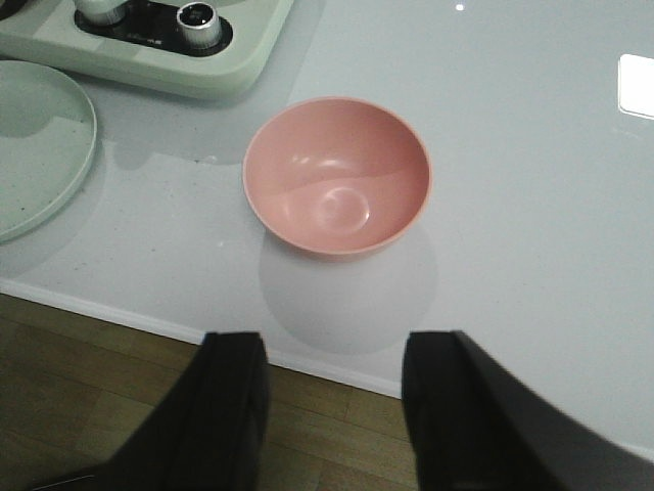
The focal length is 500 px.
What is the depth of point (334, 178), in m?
0.413
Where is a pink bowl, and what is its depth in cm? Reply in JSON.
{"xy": [337, 171], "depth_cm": 41.6}
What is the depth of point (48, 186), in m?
0.407
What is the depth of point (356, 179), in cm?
41.4
